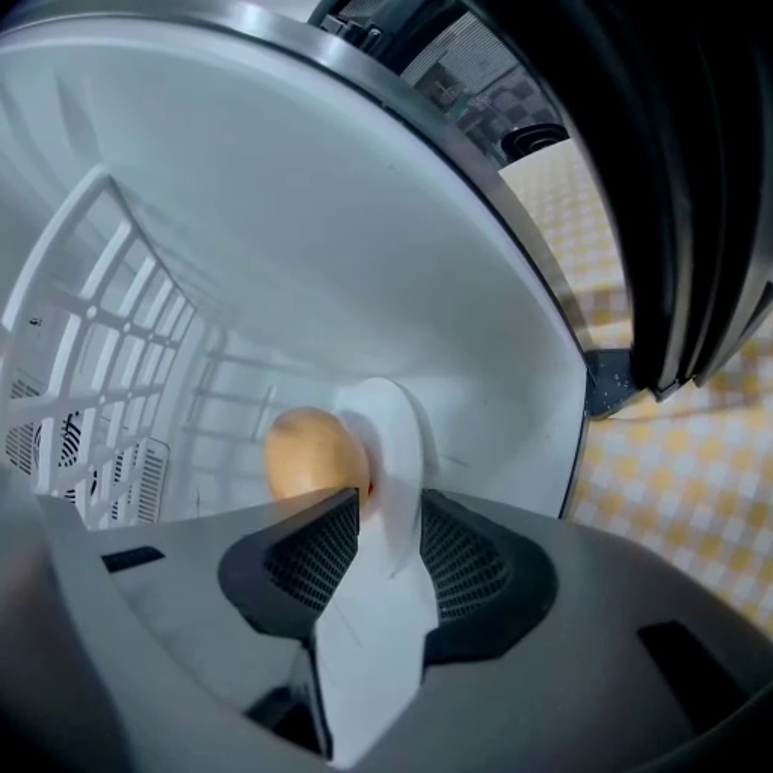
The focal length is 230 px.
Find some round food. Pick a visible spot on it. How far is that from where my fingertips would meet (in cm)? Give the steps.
Where the fingertips would meet: pixel (371, 488), depth ≈ 10.7 cm
Round food: pixel (310, 455), depth ≈ 10.3 cm
Ahead = object depth − fingertip depth = 10.3 − 10.7 = -0.4 cm
Right of the fingertips ≈ -2.9 cm
Down from the fingertips ≈ -1.8 cm
Straight-line distance = √(ahead² + right² + down²) = √((-0.4)² + (-2.9)² + (-1.8)²) = 3.4 cm
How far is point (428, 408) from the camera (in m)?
0.133
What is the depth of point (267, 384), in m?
0.191
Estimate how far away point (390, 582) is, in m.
0.110
